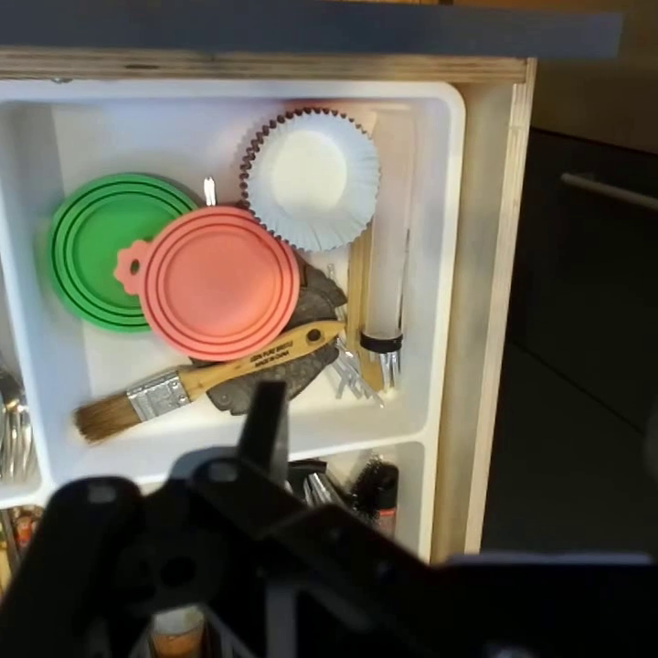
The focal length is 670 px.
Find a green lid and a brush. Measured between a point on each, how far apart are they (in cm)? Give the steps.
Green lid: at (109, 250), depth ~ 38.2 cm
Brush: at (208, 376), depth ~ 41.0 cm
Offset across the image ~ 8.9 cm
Depth offset = 41.0 - 38.2 = 2.8 cm
Total distance = sqrt(offset across the image**2 + depth offset**2) = sqrt(8.9**2 + 2.8**2) = 9.3 cm
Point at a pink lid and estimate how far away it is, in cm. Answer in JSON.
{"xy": [218, 281], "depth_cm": 39.7}
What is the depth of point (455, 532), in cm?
46.1
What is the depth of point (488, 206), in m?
0.365
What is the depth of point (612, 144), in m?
0.715
